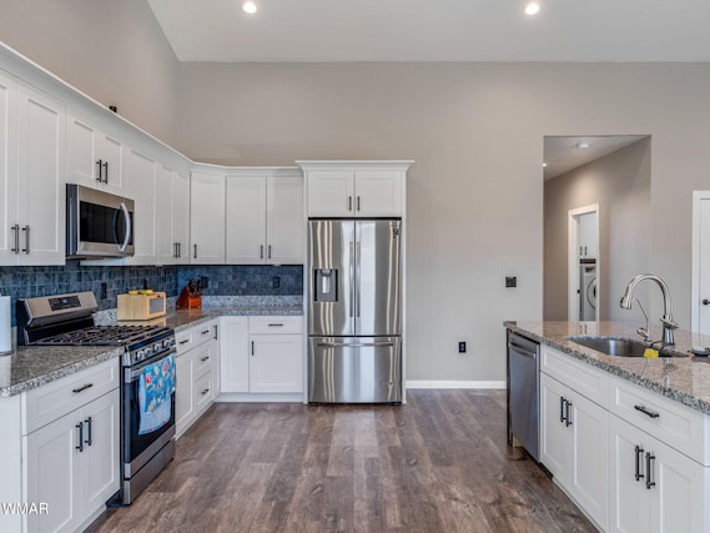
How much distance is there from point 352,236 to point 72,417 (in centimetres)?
263

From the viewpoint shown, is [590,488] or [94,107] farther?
[94,107]

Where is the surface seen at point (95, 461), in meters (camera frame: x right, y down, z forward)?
(-1.30, 0.97, 2.09)

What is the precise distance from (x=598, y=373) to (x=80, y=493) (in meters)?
2.53

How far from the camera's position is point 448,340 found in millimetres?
4626

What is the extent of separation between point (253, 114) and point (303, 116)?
21.7 inches

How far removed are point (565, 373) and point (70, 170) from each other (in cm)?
304

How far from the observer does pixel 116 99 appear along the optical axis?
11.3 ft

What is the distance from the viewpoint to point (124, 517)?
225 cm

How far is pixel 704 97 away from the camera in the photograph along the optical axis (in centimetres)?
465

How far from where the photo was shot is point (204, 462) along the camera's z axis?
113 inches

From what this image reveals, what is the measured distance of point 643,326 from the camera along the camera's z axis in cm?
295

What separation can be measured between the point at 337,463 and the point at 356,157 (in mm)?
3050

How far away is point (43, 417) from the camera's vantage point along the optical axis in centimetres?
173

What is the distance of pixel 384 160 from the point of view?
4.35 metres

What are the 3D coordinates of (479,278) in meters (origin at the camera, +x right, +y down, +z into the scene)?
(1.35, 0.13, 4.64)

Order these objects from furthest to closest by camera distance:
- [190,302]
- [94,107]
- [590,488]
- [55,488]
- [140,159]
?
[190,302], [140,159], [94,107], [590,488], [55,488]

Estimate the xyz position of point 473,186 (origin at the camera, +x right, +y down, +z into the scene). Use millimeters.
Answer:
(1283, -867, 4631)

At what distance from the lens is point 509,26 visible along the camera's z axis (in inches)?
165

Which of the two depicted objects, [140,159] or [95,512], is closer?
[95,512]

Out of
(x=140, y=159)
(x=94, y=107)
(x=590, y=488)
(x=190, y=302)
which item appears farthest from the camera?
(x=190, y=302)

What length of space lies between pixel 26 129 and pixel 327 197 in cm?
240

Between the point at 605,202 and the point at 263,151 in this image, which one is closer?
the point at 263,151
